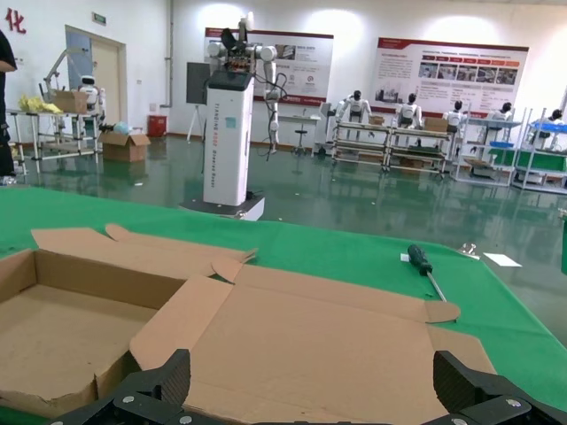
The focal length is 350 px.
The z-distance from the camera to the surface at (53, 270) is 0.47 m.
In the depth comparison of the surface at (521, 145) and the surface at (25, 393), the closer one is the surface at (25, 393).
The camera is separated from the surface at (40, 160) by 4.56 m.
The distance from the camera to the surface at (547, 128) is 5.33 m.
